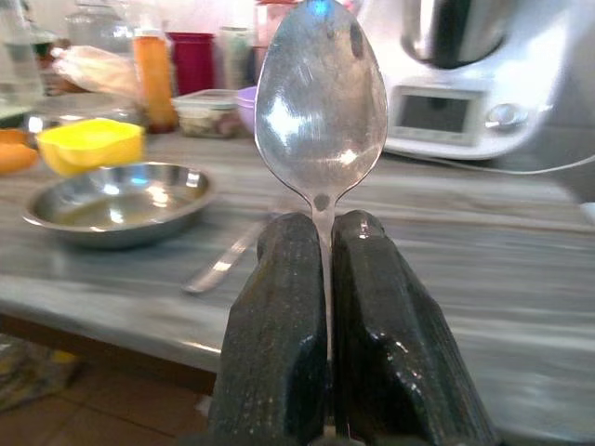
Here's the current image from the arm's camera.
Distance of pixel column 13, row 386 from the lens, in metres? 0.934
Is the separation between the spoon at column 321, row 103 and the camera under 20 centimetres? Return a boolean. True
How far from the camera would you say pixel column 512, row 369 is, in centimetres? 21.1
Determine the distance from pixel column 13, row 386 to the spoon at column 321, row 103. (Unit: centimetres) 118.1
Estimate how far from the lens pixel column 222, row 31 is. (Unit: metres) 0.836
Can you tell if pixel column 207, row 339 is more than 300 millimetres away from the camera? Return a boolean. False
